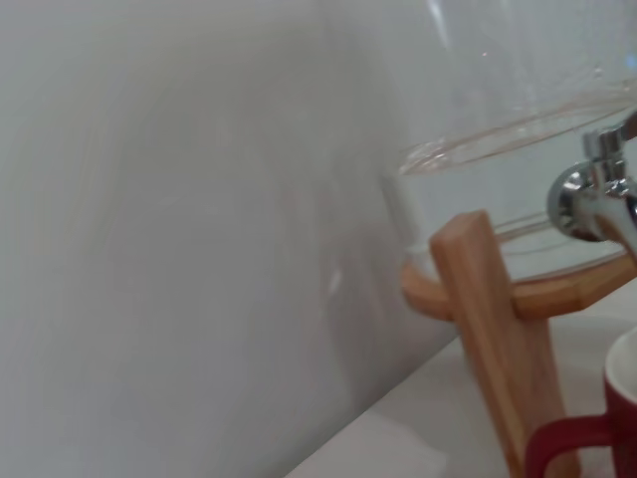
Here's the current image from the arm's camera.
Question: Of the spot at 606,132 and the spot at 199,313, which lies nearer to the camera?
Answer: The spot at 606,132.

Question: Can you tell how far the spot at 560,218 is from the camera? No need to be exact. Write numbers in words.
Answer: Twenty-five centimetres.

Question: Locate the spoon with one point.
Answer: Not visible.

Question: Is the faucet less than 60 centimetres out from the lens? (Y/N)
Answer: Y.

